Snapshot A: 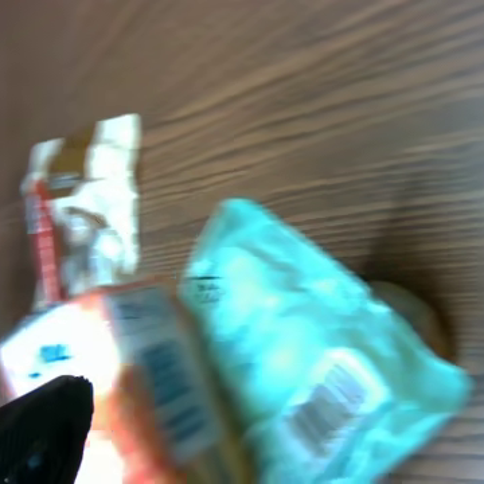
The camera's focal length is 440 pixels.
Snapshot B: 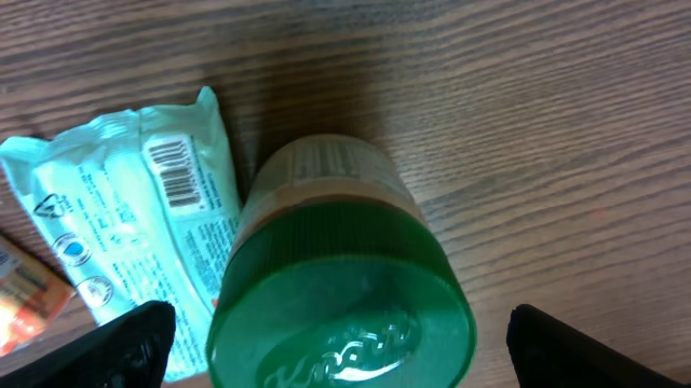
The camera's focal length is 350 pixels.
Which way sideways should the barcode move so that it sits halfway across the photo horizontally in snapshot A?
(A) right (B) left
B
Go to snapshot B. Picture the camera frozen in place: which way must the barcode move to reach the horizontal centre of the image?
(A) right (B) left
A
